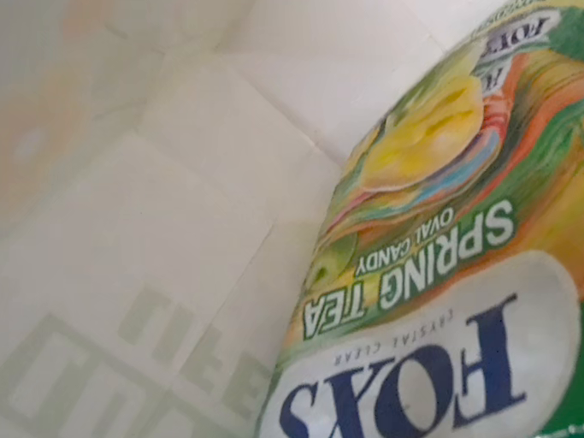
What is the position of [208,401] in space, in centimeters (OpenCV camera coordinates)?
(-2.2, 4.9, 18.4)

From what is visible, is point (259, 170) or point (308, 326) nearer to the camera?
point (308, 326)

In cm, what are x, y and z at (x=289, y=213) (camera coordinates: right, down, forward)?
(0.1, -0.2, 22.7)

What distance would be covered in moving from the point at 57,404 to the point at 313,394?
0.065m

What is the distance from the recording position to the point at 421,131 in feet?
0.560

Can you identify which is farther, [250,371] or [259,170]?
[259,170]

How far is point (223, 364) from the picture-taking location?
19.1 cm

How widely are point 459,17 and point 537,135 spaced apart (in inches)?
3.07

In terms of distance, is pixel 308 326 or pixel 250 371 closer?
pixel 308 326

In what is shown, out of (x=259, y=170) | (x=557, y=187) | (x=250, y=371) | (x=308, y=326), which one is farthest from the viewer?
(x=259, y=170)

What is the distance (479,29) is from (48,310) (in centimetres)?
14.6

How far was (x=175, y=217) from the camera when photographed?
0.678 feet

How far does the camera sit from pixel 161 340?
18.7 centimetres

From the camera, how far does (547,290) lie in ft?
0.345

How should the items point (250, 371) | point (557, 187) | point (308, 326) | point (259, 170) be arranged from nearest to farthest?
point (557, 187) → point (308, 326) → point (250, 371) → point (259, 170)

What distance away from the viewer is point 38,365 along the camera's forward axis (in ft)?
0.563

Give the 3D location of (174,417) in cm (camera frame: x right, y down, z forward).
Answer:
(-3.0, 5.1, 17.9)

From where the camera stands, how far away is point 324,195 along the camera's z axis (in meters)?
0.238

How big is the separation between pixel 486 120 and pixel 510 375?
6.8 centimetres

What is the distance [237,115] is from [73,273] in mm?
82

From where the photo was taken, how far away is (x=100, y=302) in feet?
0.606

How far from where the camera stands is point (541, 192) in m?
0.118

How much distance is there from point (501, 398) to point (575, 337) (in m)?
0.018
